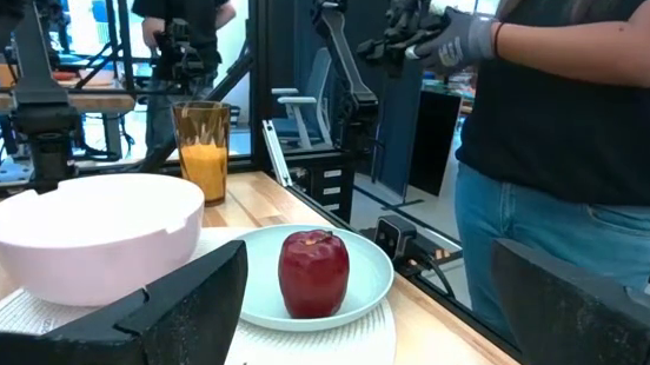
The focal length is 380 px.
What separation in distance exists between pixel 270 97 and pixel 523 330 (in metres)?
0.762

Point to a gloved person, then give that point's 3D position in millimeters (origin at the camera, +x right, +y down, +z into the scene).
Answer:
(566, 105), at (362, -115, 560)

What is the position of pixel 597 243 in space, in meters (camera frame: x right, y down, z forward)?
(0.421, 0.094, 0.572)

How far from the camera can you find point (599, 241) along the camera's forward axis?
1.870 ft

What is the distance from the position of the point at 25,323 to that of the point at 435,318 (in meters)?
0.381

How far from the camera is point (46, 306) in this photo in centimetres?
36.2

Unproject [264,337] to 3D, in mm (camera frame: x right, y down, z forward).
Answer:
(-54, 139, 340)

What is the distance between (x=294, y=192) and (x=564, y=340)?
0.660 meters

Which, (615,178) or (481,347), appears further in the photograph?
(615,178)

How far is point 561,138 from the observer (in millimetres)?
573

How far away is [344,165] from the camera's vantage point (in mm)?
949

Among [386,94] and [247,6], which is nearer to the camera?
[247,6]

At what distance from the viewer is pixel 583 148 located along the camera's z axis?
1.814 feet

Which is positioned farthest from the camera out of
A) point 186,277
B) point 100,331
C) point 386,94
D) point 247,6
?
point 386,94

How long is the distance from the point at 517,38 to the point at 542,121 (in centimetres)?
14.3

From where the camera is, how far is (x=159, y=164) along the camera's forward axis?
720mm

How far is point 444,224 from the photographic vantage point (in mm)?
2985

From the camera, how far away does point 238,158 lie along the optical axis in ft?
2.791
